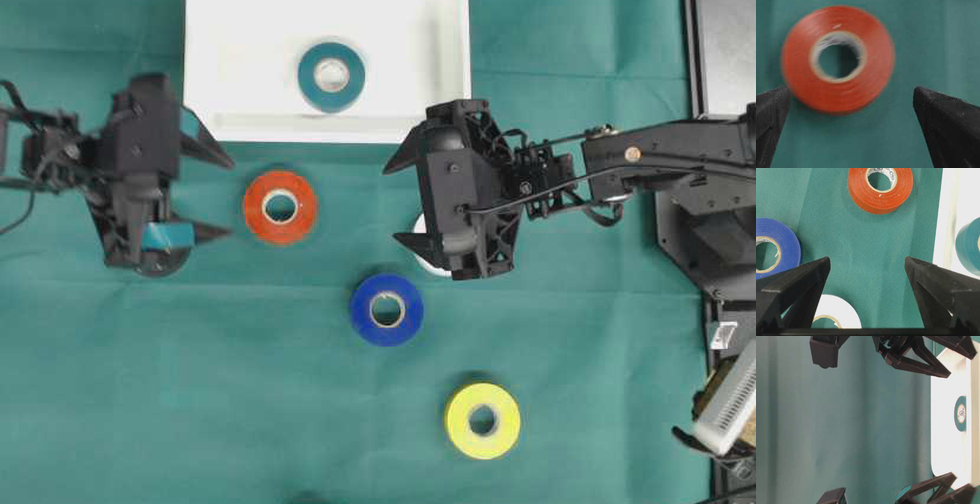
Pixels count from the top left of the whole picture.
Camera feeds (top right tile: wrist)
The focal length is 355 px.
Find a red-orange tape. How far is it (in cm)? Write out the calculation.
Pixel: (878, 60)
Edges: (781, 59), (894, 59)
Size in the image = 894 − 781 = 113 px
Actual size ≈ 7.5 cm
Depth = focal length × actual size / size in the image = 355 × 7.5 / 113 = 23.6 cm
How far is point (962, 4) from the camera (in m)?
0.273
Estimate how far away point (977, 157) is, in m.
0.097
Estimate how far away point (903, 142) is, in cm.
24.2
